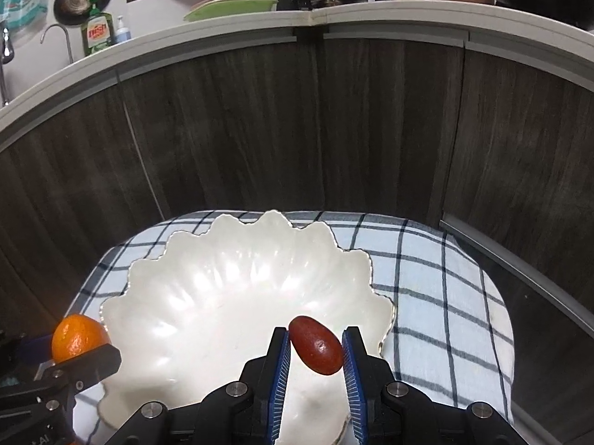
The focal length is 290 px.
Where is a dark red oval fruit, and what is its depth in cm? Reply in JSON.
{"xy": [317, 347], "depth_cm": 11.0}
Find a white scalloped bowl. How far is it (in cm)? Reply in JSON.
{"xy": [199, 310], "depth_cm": 30.8}
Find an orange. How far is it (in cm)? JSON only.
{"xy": [76, 335], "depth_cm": 11.7}
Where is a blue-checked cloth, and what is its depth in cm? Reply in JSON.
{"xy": [449, 343], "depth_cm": 25.9}
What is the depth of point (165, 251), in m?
0.305
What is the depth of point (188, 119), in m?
0.489
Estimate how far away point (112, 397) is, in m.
0.179
